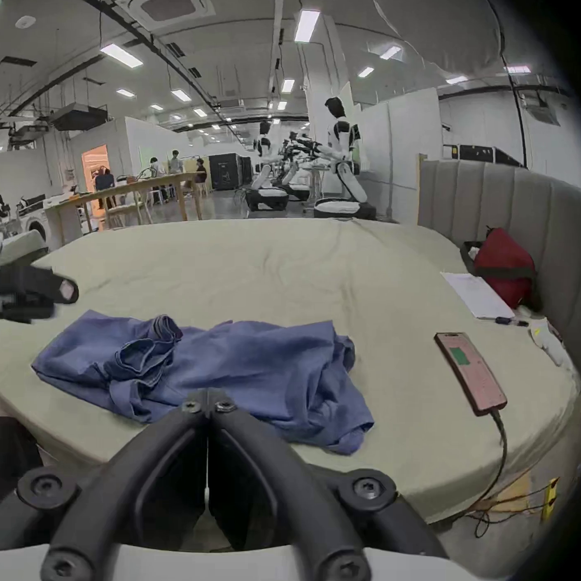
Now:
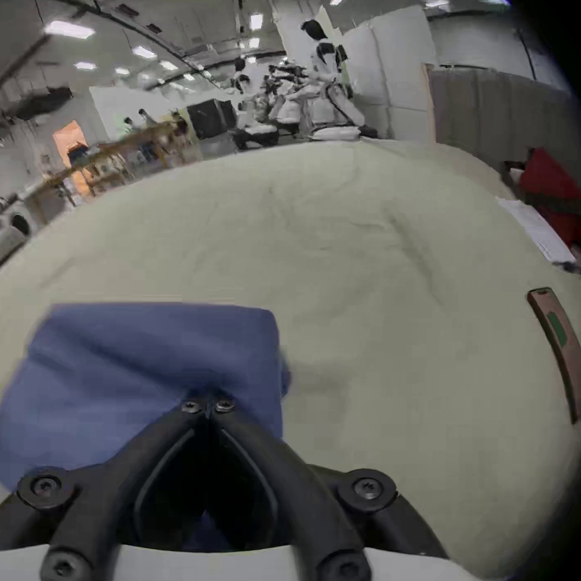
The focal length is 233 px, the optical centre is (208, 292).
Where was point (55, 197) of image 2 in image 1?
[76, 216]
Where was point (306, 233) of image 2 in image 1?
[282, 287]
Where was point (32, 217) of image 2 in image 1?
[50, 229]
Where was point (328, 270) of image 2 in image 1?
[289, 308]
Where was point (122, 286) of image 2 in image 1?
[160, 300]
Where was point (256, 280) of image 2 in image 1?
[246, 309]
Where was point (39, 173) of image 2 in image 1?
[61, 186]
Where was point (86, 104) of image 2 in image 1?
[118, 131]
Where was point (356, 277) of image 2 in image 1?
[304, 313]
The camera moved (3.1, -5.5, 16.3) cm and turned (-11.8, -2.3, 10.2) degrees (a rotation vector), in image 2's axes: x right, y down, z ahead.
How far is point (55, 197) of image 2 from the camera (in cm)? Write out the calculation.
In image 1: (76, 216)
Lens distortion: too large to triangulate
Estimated depth ≈ 236.7 cm
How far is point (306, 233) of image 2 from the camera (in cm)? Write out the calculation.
In image 1: (282, 287)
Lens distortion: too large to triangulate
Estimated depth ≈ 26.7 cm
